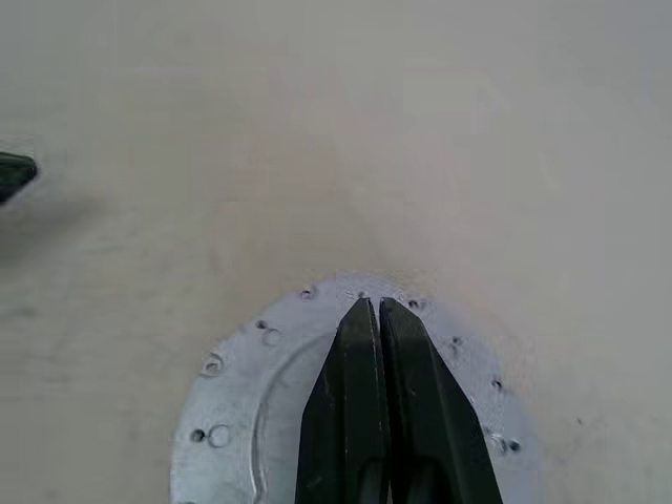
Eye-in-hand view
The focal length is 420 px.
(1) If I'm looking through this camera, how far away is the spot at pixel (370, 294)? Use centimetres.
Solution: 12.0 centimetres
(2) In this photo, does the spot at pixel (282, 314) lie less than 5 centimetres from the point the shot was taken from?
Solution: No
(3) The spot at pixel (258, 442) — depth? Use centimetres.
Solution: 9.2 centimetres
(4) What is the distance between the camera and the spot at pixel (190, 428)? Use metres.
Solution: 0.097 metres
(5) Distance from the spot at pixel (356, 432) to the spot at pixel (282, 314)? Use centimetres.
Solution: 5.8 centimetres
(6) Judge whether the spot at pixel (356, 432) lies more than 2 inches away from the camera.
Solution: Yes
